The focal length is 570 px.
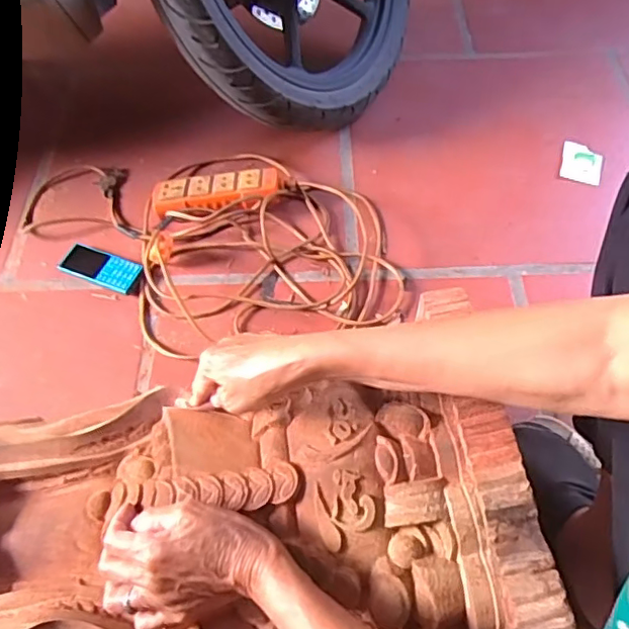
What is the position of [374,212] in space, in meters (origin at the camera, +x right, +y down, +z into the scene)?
(0.093, -0.158, 0.881)

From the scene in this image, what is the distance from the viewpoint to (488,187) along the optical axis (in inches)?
35.81

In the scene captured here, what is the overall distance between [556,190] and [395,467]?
64.0 cm

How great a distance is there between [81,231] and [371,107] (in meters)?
0.533

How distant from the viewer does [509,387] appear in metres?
0.373

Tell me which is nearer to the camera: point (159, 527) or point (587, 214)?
point (159, 527)

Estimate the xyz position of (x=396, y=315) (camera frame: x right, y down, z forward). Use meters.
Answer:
(0.113, 0.001, 0.779)

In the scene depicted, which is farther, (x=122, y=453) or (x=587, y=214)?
(x=587, y=214)

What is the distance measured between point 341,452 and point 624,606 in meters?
0.216

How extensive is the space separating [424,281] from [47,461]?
0.530 metres

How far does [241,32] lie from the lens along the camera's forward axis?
0.768 meters

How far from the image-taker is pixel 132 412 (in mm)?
553

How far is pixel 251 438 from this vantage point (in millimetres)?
508

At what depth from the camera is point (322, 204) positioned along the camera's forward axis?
885 millimetres

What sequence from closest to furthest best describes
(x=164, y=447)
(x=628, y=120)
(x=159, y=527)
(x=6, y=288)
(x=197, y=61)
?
(x=159, y=527), (x=164, y=447), (x=197, y=61), (x=6, y=288), (x=628, y=120)

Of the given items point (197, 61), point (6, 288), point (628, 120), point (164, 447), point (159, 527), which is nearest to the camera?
point (159, 527)

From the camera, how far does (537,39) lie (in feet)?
3.719

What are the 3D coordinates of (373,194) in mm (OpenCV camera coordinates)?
(94, -190, 903)

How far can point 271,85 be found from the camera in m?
0.806

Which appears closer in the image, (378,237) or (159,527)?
(159,527)

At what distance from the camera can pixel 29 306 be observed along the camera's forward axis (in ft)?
2.664

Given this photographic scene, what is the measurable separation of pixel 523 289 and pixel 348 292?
0.254 m

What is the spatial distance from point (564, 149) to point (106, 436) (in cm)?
84.1
